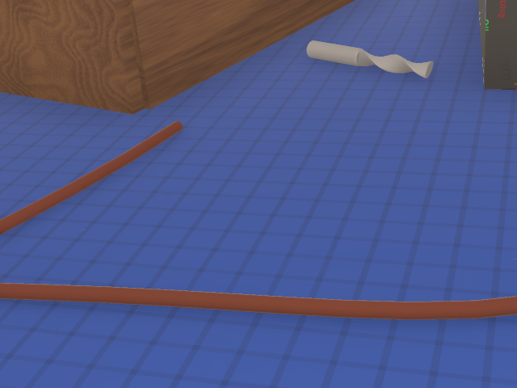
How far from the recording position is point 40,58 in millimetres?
433

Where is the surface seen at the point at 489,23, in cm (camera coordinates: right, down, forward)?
(10.4, -7.7, 37.9)

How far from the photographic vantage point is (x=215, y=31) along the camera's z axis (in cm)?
44.8

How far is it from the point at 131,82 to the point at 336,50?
0.370 ft

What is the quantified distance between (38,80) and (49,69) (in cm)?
1.3

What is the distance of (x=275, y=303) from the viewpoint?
0.244 metres

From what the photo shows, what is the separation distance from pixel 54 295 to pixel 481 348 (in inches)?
5.08

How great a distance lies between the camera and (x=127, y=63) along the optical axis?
1.317ft

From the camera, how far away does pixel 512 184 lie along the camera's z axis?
0.306 m

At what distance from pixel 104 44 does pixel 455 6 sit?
0.790 feet

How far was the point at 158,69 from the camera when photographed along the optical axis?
1.363ft

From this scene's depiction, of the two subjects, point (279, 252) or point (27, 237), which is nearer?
point (279, 252)

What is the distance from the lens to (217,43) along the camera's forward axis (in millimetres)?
452

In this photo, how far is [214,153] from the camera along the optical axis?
1.174 feet

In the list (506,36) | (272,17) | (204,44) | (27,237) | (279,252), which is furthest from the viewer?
(272,17)

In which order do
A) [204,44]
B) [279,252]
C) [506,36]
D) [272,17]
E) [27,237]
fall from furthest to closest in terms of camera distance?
[272,17] → [204,44] → [506,36] → [27,237] → [279,252]

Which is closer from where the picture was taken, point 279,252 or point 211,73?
point 279,252

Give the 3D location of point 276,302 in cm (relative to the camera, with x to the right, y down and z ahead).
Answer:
(0.5, 3.2, 24.4)

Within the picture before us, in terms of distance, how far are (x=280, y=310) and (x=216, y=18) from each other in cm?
24.1

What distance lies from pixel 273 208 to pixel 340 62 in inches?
6.49

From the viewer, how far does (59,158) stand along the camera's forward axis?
1.213ft

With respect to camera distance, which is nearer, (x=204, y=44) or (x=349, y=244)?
(x=349, y=244)

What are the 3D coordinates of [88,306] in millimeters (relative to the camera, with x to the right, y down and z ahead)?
(-53, 35, 260)
